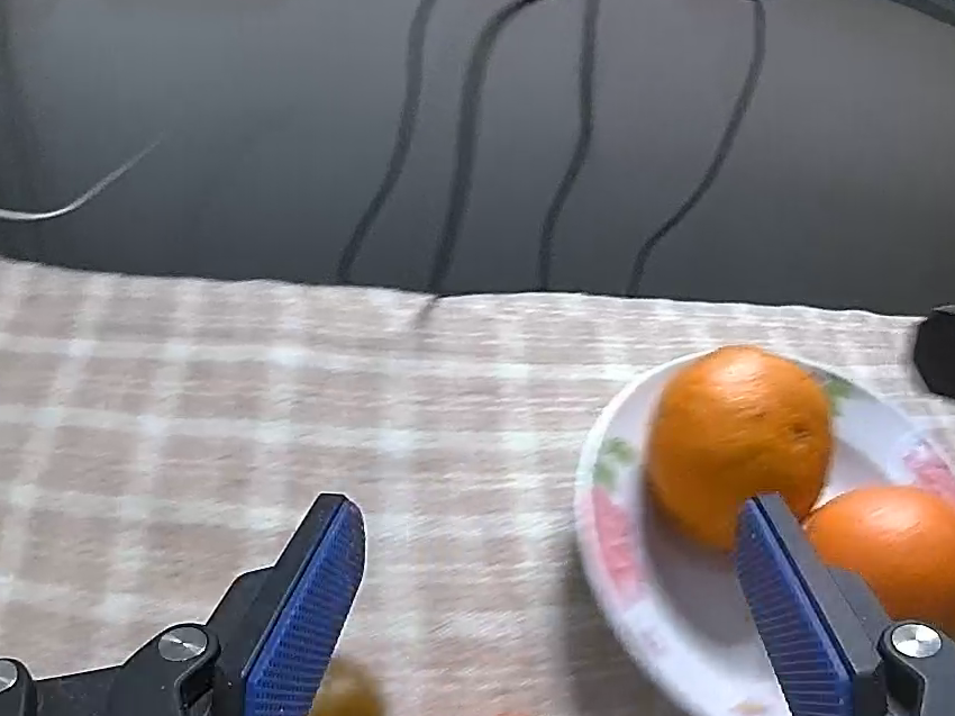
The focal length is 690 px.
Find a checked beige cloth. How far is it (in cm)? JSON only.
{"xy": [32, 463], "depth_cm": 20.4}
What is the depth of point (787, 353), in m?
0.354
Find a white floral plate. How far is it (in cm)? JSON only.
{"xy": [674, 606], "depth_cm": 21.7}
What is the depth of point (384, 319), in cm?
30.4
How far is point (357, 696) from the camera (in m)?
0.164
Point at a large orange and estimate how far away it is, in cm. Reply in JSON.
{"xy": [743, 423], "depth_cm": 21.3}
